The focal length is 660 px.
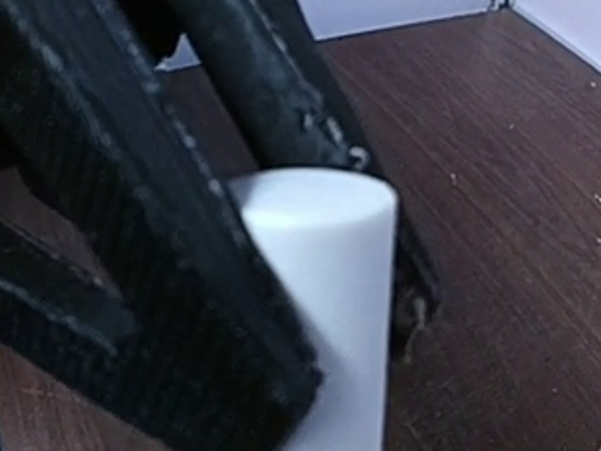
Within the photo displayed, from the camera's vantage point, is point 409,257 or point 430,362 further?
point 430,362

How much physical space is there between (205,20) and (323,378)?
42mm

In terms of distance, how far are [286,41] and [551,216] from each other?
52.6 centimetres

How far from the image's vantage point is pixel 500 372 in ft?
1.420

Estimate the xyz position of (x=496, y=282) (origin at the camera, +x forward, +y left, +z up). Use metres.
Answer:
(0.493, -0.151, -0.045)

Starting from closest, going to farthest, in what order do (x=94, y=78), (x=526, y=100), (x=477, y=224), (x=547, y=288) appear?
(x=94, y=78) → (x=547, y=288) → (x=477, y=224) → (x=526, y=100)

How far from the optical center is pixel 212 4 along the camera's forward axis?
0.071m

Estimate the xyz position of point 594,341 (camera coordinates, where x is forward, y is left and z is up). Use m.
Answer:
(0.450, -0.216, -0.087)

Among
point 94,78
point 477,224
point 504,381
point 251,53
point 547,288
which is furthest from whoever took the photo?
point 477,224

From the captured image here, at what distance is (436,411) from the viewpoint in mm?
412

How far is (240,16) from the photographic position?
69 millimetres

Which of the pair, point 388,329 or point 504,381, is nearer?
point 388,329

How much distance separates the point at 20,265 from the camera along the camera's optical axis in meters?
0.063

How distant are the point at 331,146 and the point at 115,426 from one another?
37.8 centimetres

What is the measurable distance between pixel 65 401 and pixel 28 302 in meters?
0.389

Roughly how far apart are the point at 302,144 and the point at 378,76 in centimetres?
66.0

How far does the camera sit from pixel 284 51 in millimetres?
68

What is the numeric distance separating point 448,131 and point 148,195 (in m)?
0.612

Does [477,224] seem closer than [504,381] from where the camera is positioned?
No

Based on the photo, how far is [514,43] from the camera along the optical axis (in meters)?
0.776

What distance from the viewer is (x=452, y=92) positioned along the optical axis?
0.687m

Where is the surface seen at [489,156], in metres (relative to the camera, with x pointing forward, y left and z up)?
(0.605, -0.178, 0.064)

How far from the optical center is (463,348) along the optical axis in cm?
44.8
